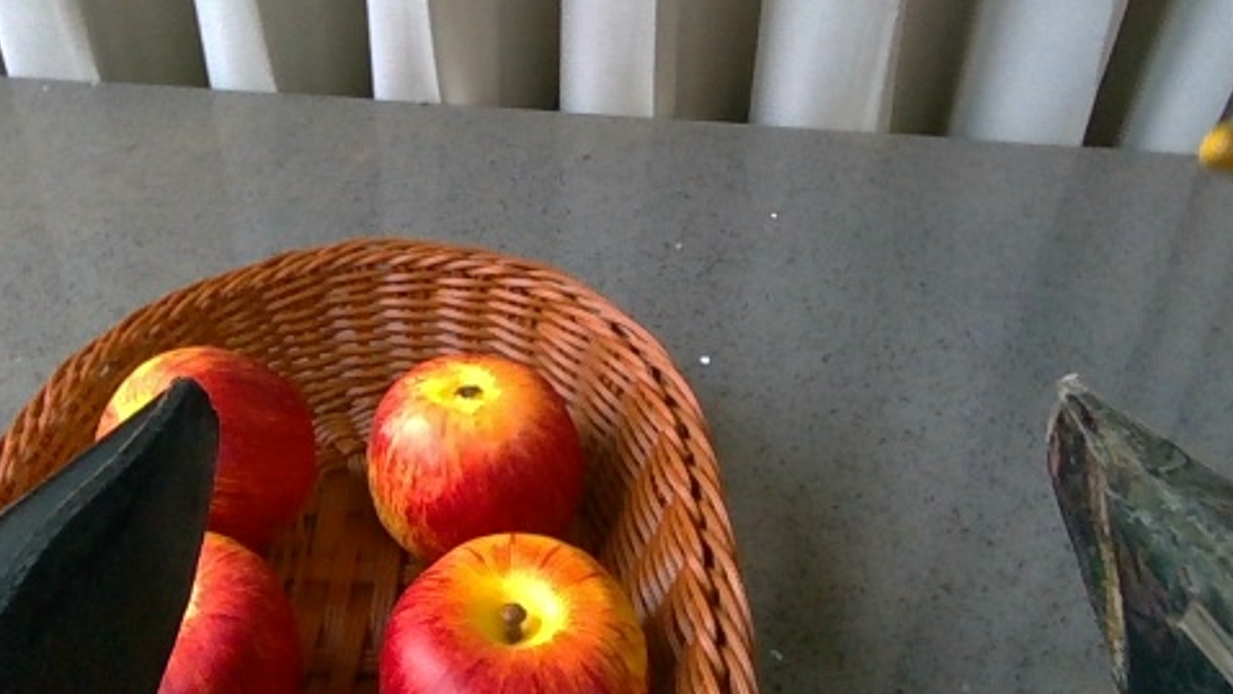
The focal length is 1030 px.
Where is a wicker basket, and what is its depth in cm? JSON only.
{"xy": [339, 316], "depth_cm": 42.7}
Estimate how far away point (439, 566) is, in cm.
28.1
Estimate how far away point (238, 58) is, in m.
0.69
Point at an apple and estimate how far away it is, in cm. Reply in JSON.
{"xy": [512, 664], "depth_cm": 25.1}
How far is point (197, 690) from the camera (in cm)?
24.9
